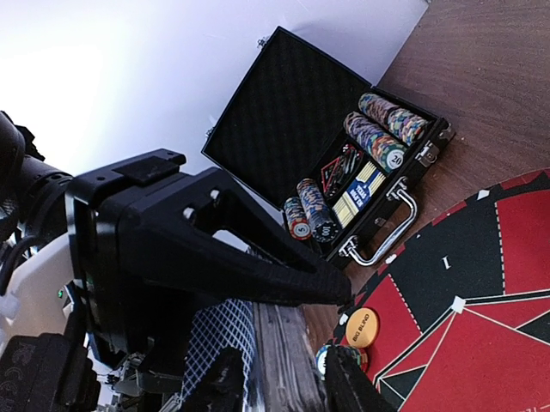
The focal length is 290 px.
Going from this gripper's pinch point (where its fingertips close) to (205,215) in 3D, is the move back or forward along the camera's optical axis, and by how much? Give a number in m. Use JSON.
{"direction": "forward", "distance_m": 0.020}

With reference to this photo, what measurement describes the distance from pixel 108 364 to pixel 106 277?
6.3cm

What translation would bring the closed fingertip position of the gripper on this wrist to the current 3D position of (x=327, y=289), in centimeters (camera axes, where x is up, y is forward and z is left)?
(2.3, 1.1, -1.6)

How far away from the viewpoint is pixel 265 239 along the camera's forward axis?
0.12m

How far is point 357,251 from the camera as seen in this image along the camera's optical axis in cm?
34.7

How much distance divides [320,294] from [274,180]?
0.47 m

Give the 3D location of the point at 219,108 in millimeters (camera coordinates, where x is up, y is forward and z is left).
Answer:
(195, 571, 122)

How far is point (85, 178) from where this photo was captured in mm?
83

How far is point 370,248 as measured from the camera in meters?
0.36

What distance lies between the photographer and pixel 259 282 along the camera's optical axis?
0.298 feet

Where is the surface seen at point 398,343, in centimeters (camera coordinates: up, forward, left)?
(-14.0, 25.2, -11.9)

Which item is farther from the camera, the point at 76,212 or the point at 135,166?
the point at 135,166

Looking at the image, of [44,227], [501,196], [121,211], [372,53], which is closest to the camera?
[121,211]

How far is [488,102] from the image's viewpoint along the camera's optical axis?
263mm

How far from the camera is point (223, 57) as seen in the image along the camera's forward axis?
52.2cm

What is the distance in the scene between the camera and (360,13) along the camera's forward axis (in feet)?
1.64

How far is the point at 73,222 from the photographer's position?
3.23 inches

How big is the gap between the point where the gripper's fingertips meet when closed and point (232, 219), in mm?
62

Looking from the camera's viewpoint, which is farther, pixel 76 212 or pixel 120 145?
pixel 120 145

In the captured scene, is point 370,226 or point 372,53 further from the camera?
point 372,53

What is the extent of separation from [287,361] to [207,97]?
22.20 inches

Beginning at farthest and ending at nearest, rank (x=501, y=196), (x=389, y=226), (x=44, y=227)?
(x=389, y=226) > (x=501, y=196) > (x=44, y=227)

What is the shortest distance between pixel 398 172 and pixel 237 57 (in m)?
0.39

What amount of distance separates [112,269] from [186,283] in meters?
0.03

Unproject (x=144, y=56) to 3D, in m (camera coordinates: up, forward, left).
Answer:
(0.296, 0.494, 0.270)

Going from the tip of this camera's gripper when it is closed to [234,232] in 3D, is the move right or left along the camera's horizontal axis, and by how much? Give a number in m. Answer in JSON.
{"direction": "left", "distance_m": 0.021}

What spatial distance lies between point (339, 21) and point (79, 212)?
0.60 metres
